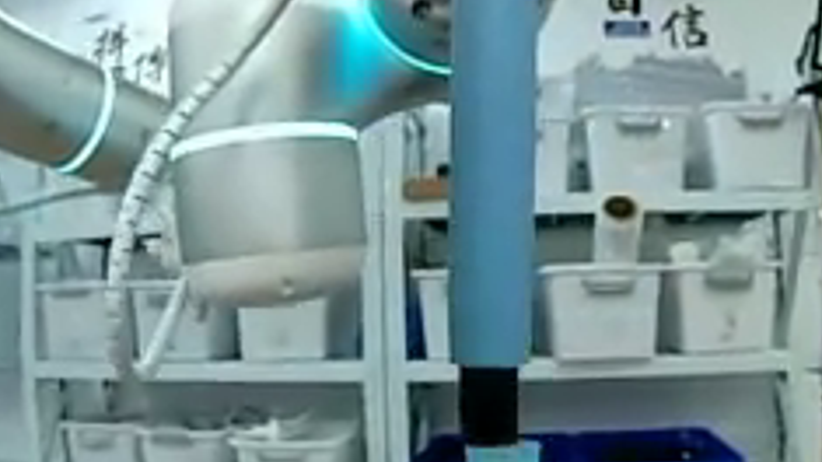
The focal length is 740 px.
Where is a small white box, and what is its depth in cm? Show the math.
Pixel: (641, 145)
Edges: (589, 150), (687, 150)
Apparent size = 687 − 589 = 98 px
True size ≈ 26.0 cm
Depth = focal length × true size ÷ apparent size = 740 × 26.0 ÷ 98 = 196.3 cm
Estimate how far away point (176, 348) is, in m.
1.968
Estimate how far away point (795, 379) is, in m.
2.283
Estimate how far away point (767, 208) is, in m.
1.831
